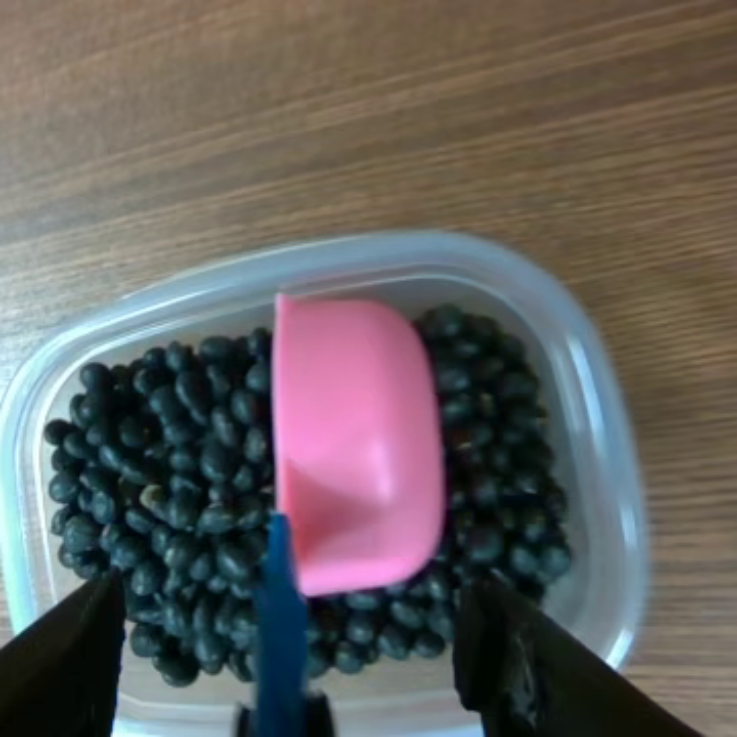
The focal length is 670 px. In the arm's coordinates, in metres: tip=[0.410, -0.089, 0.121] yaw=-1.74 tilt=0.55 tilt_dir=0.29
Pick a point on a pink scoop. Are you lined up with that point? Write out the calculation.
Pink scoop: pixel (359, 451)
Going straight down, the gripper lands at: (357, 547)
Error right in the picture ≈ 0.001 m
Error up in the picture ≈ 0.020 m
Picture right, in the arm's axes = (cos(yaw), sin(yaw)) = (cos(-1.74), sin(-1.74)) = (-0.168, -0.986)
Picture up, in the arm's axes = (-sin(yaw), cos(yaw)) = (0.986, -0.168)
Move = error right * picture right + error up * picture up = 0.001 * (-0.168, -0.986) + 0.020 * (0.986, -0.168) = (0.020, -0.004) m
Goal = tip + move = (0.410, -0.089) + (0.020, -0.004) = (0.430, -0.093) m
Length of the move = sqrt(0.020^2 + (-0.004)^2) = 0.02040 m
Lined up (within 0.02 m)? 0.02040 >= 0.02, so no
